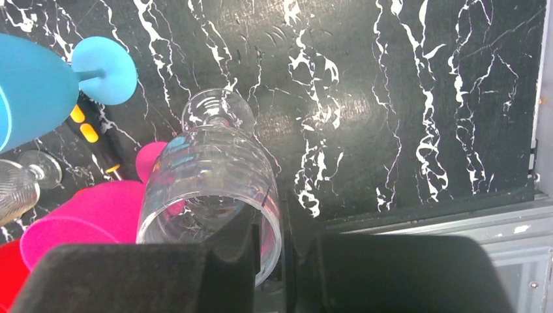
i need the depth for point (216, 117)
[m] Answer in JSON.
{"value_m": 0.282}
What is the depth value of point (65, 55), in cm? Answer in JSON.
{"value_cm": 31.4}
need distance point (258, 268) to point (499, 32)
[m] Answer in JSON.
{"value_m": 0.346}
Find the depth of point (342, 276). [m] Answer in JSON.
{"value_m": 0.035}
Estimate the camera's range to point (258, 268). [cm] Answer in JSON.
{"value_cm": 10.3}
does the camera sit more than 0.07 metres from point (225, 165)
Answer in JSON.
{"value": true}
